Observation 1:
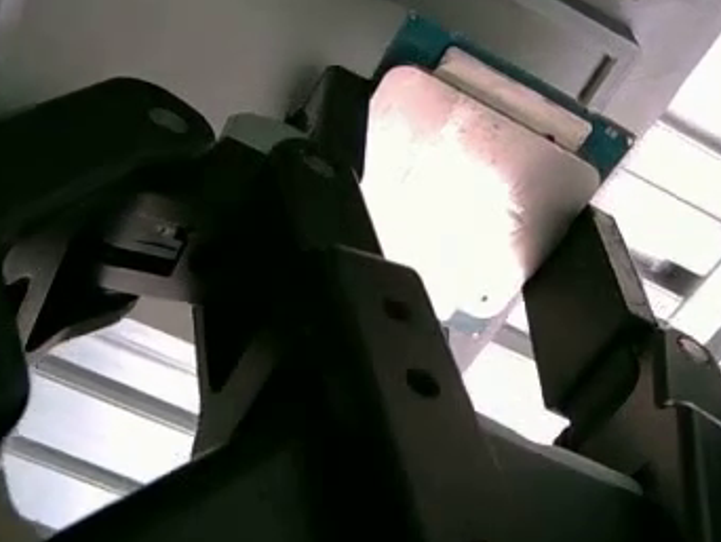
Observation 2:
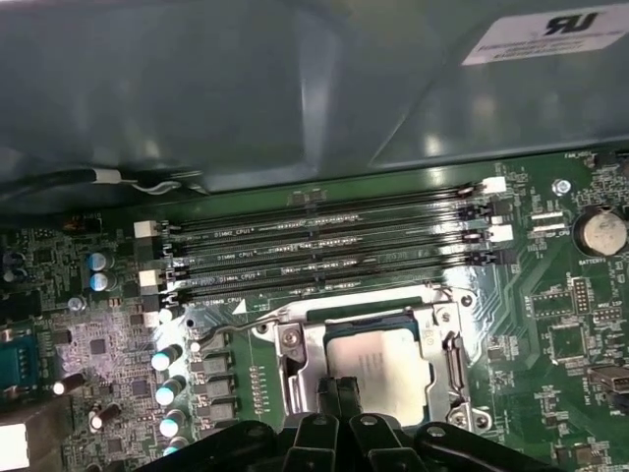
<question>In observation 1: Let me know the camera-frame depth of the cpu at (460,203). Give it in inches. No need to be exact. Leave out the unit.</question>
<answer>6</answer>
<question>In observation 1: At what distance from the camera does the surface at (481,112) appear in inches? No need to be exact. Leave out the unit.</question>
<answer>5</answer>
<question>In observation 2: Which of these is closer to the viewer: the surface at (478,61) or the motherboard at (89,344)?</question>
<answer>surface at (478,61)</answer>
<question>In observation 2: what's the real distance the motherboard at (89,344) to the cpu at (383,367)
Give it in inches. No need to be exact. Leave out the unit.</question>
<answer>5</answer>
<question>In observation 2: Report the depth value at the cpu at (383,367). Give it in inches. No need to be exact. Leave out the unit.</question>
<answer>7</answer>
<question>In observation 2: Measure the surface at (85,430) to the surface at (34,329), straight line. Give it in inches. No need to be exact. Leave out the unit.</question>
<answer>2</answer>
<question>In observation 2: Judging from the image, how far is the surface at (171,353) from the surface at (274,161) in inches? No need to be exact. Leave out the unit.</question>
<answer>4</answer>
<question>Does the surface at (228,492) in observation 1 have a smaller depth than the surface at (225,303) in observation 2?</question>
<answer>Yes.</answer>
